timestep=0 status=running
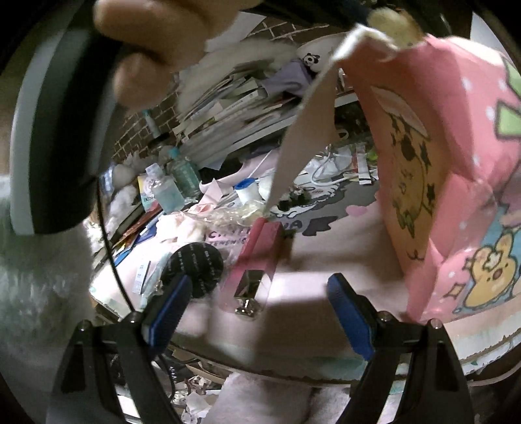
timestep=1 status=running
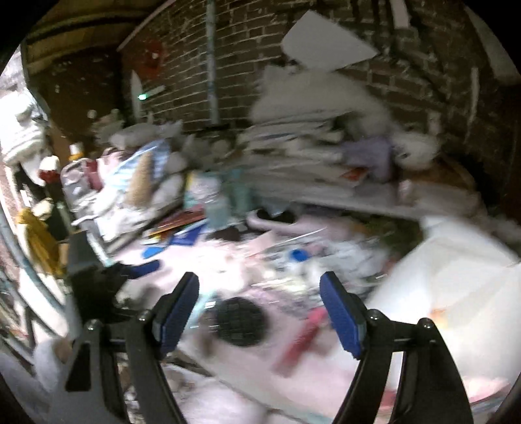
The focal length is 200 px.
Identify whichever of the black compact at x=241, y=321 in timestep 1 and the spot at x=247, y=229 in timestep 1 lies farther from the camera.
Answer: The spot at x=247, y=229 in timestep 1.
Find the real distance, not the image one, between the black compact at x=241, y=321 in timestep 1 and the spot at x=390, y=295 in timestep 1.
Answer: ~16.5 cm.
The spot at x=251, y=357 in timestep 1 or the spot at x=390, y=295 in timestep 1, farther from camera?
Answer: The spot at x=251, y=357 in timestep 1.
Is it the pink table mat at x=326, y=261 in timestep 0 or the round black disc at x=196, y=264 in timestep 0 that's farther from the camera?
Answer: The round black disc.
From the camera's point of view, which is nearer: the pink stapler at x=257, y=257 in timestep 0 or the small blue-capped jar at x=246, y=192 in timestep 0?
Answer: The pink stapler.
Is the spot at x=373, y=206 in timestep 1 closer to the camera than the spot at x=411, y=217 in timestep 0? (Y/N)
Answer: N.
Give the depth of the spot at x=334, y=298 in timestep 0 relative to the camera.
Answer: ~10.3 cm.
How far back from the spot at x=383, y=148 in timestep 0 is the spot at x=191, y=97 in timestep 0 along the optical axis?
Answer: ~28.9 cm.
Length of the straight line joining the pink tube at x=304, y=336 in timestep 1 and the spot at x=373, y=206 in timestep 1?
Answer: ~22.7 cm.
